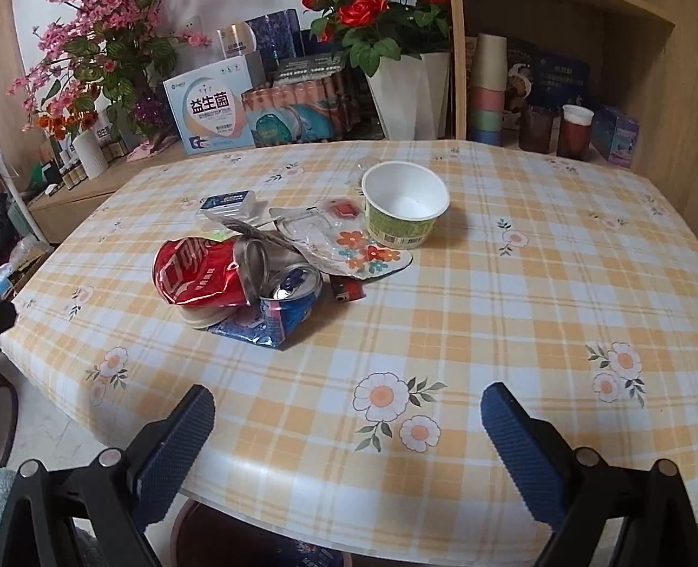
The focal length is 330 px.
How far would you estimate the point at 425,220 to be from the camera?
0.954ft

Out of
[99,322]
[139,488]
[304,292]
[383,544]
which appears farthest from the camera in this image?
[99,322]

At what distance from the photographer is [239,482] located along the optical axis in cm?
19.1

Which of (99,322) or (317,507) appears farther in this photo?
(99,322)

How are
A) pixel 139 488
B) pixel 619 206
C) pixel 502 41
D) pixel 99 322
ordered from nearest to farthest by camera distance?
1. pixel 139 488
2. pixel 99 322
3. pixel 619 206
4. pixel 502 41

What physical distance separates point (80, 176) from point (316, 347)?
1.42 meters

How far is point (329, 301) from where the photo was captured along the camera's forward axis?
0.30 metres

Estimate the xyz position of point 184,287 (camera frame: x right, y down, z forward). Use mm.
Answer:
(-141, 3, 261)

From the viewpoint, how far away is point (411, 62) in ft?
1.54

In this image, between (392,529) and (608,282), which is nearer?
(392,529)

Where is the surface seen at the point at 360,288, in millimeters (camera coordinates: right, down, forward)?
(10, 4, 304)

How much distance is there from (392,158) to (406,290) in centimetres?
30.2

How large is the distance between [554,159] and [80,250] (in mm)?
879

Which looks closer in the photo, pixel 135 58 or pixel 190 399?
pixel 190 399

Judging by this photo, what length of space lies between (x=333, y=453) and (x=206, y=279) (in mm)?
172

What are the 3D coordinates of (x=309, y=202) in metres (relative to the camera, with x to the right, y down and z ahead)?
(-0.052, -0.108, 0.433)

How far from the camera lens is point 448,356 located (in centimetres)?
24.2

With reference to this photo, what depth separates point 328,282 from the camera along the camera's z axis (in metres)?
0.32

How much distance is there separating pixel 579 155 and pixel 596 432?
0.56m

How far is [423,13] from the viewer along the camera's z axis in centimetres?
40.4

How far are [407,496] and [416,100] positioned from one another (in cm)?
59.3

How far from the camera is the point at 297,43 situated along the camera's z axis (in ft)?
2.19

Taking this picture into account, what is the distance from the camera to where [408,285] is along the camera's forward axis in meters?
0.30
